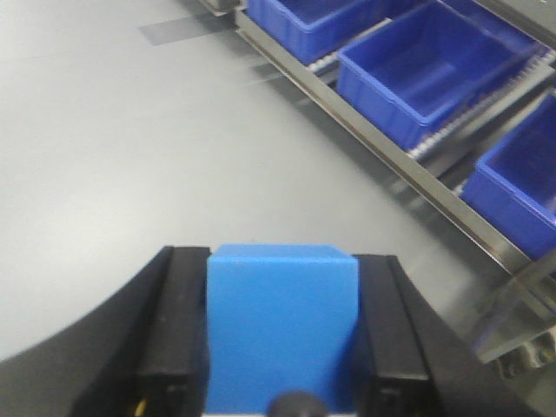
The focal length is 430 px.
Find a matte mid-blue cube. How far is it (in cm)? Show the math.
Position in the image: (282, 339)
Edges: (281, 393), (284, 244)
Size in pixels = sqrt((284 - 281)^2 + (393 - 244)^2) = 149 px
Actual size ≈ 3.8 cm
Depth = focal length * actual size / size in pixels = 430 * 3.8 / 149 = 11.0 cm
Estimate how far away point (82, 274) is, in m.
1.217
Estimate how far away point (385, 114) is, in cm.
128.8
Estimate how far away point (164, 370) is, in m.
0.084
